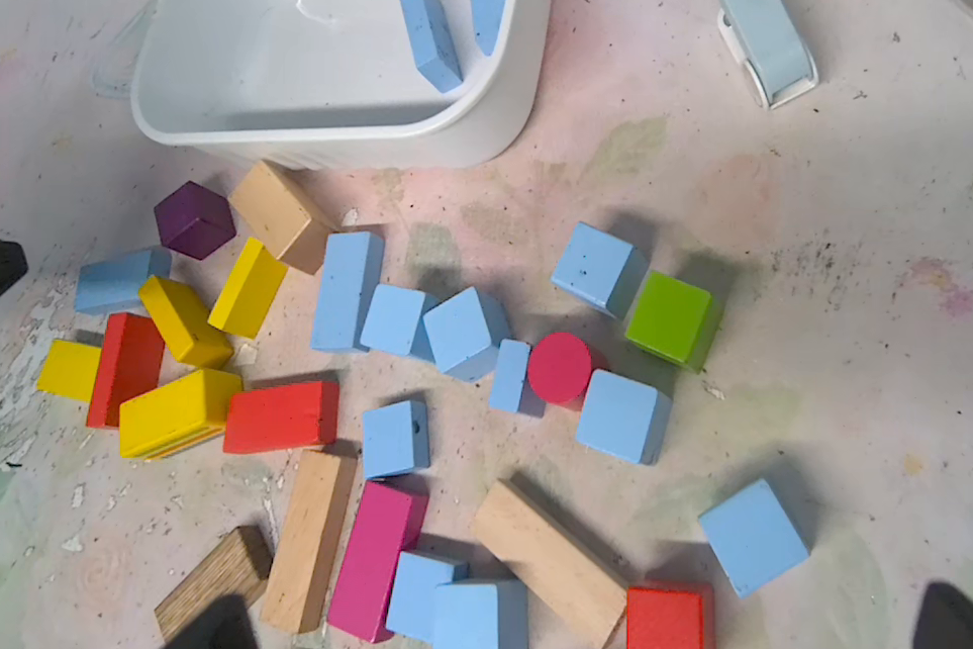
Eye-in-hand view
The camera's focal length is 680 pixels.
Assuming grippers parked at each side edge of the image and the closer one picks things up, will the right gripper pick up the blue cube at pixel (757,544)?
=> yes
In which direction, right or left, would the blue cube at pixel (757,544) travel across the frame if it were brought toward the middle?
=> left
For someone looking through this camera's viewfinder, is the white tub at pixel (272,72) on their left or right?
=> left
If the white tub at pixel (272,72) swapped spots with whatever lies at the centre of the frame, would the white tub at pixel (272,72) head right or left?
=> right
